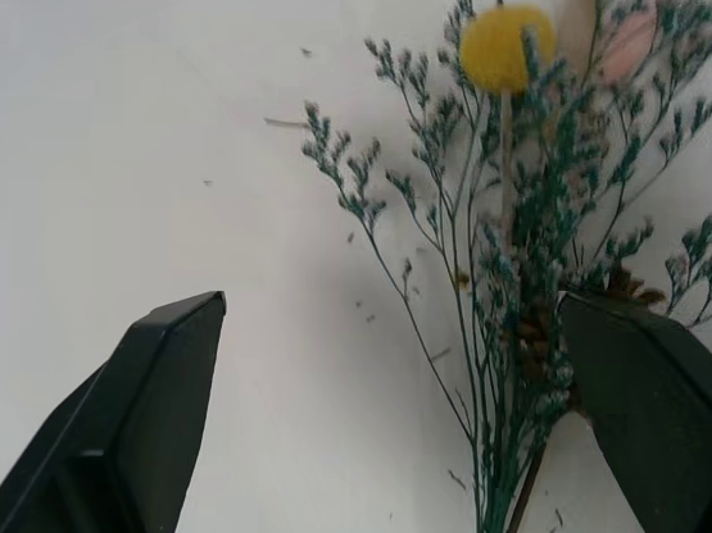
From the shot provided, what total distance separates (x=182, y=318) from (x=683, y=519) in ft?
0.256

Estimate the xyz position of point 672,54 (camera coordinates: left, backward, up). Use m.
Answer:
(-0.107, -0.172, 0.072)

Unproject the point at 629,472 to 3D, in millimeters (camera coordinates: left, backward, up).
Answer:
(-43, -80, -33)

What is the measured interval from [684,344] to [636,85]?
5.10 inches

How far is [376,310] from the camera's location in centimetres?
17.2

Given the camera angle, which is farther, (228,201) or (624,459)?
(228,201)

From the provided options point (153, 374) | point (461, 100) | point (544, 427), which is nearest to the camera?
point (153, 374)

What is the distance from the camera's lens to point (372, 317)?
0.172 meters

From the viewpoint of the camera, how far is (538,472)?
157 mm

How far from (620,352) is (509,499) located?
0.083 m

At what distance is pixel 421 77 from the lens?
185mm

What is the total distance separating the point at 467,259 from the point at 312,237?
54 mm

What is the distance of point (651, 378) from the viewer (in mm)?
75

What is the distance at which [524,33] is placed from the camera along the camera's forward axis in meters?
0.150

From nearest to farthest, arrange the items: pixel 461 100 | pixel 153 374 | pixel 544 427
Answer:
pixel 153 374
pixel 544 427
pixel 461 100

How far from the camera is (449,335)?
169mm

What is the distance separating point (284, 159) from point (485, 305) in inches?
3.48

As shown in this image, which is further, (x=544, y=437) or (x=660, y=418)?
(x=544, y=437)

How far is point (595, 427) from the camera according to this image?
9.0 centimetres

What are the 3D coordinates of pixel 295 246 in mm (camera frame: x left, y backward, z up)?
(21, -179, 7)

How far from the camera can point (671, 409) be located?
7.0cm

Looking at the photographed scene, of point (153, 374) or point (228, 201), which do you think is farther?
point (228, 201)
